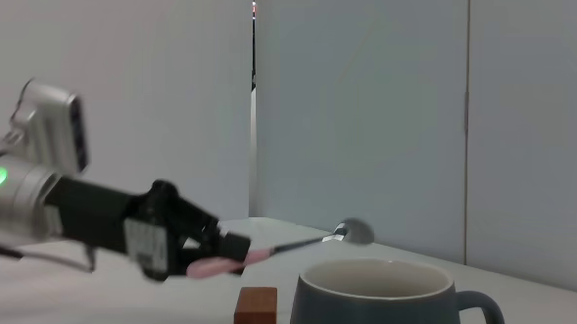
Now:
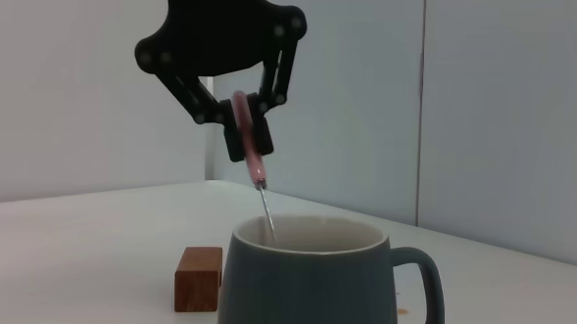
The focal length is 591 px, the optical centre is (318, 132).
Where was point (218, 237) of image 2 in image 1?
[268, 276]
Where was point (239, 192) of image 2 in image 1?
[283, 229]
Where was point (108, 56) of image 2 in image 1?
[157, 98]
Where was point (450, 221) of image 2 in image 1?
[500, 259]
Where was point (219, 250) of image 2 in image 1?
[275, 290]
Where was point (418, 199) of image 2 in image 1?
[466, 236]
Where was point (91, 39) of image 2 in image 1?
[142, 82]
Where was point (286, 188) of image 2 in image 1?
[330, 225]
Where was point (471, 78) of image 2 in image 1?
[517, 114]
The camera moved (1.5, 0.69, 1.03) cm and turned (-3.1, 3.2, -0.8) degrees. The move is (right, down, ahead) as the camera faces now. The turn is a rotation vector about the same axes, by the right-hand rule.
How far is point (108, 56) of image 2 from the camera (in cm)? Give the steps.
Match in image 1: (157, 98)
Lens distortion: small
Corrected for the turn = (157, 98) rotated by (3.1, -3.2, 0.8) degrees = (121, 62)
Parallax in x = 121 − 108 = 13 px
Pixels from centre = 121 − 318 = -197 px
Depth = (focal length × move right − pixels from centre × move ahead) / parallax = (591 × 1.5 − (-197) × 1.03) / 13 = (886.5 − (-202.91)) / 13 = 1089.41 / 13 = 83.8 cm
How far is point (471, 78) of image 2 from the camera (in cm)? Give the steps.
Match in image 1: (517, 114)
Lens distortion: small
Corrected for the turn = (517, 114) rotated by (3.1, -3.2, 0.8) degrees = (482, 85)
Parallax in x = 482 − 471 = 11 px
Pixels from centre = 482 − 318 = 164 px
Depth = (focal length × move right − pixels from centre × move ahead) / parallax = (591 × 1.5 − 164 × 1.03) / 11 = (886.5 − 168.92) / 11 = 717.58 / 11 = 65.2 cm
